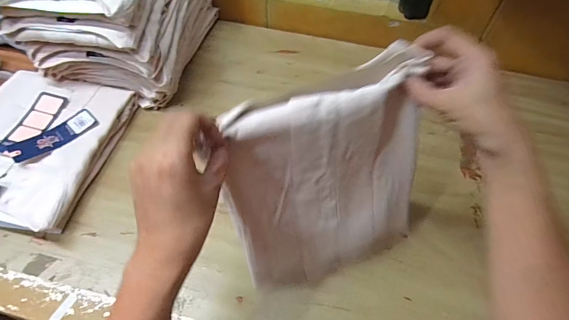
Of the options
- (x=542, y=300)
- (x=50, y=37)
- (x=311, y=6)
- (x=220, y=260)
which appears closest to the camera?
(x=542, y=300)

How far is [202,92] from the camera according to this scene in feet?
2.087

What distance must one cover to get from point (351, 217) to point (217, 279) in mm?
190

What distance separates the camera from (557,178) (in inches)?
21.41

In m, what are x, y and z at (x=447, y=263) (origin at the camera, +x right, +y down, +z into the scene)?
(0.209, 0.133, 0.451)

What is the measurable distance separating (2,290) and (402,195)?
1.605 ft

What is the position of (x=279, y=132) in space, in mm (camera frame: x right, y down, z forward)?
(-4, -23, 295)

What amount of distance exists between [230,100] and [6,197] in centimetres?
35.2

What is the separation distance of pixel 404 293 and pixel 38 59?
630mm

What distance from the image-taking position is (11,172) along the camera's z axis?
0.481m

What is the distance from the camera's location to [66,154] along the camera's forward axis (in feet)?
1.650

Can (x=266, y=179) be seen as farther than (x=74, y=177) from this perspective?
No

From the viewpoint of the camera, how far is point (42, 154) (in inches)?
19.71

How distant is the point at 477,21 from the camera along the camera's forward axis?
0.622m

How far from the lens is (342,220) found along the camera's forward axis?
392mm

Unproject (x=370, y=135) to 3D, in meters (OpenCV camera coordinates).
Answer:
(0.080, -0.023, 0.327)

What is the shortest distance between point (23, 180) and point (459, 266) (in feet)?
1.924

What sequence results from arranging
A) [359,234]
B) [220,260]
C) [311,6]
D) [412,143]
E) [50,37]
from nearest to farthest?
[412,143]
[359,234]
[220,260]
[50,37]
[311,6]

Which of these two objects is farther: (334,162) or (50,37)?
(50,37)

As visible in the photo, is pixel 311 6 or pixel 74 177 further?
pixel 311 6

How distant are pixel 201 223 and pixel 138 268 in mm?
50

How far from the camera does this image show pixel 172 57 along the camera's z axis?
1.798 ft

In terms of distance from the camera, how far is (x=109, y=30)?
48.0 cm
